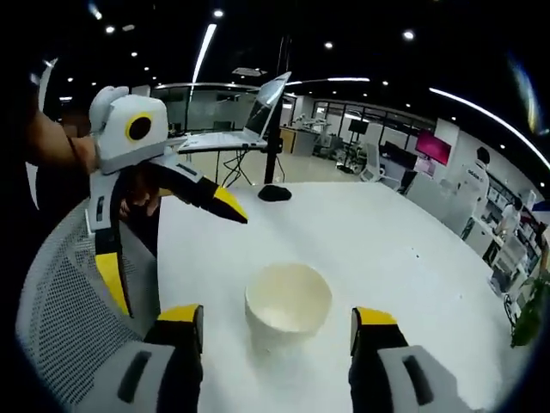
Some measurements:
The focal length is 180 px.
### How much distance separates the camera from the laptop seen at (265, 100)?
21 inches

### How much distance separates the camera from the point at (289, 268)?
7 inches

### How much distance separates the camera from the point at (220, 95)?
197 inches

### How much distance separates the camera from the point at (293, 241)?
15 inches

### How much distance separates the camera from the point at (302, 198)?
23 inches

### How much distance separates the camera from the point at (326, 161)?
201 inches

